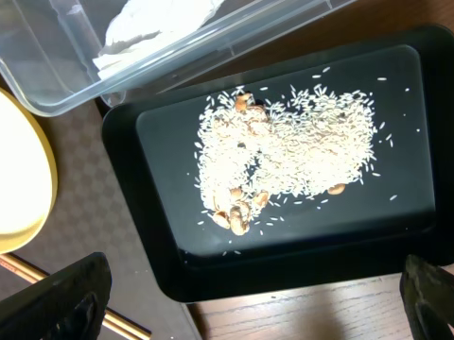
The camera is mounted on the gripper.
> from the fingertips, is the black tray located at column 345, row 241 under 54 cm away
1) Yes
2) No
1) Yes
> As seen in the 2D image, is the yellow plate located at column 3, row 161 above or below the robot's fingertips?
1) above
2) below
1) above
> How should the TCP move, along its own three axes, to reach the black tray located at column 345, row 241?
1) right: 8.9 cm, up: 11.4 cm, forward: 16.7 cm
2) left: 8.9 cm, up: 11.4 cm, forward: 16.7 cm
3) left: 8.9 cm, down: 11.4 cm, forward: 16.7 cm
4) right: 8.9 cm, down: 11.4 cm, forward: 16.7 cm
4) right: 8.9 cm, down: 11.4 cm, forward: 16.7 cm
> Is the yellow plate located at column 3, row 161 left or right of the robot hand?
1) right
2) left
2) left
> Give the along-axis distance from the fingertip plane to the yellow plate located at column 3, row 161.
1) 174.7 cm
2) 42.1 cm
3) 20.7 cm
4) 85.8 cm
3) 20.7 cm
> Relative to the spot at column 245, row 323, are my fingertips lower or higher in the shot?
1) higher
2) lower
1) higher
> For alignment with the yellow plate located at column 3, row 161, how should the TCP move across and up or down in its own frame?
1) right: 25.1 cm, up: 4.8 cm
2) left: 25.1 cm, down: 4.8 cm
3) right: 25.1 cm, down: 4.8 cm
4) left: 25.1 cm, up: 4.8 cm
2) left: 25.1 cm, down: 4.8 cm
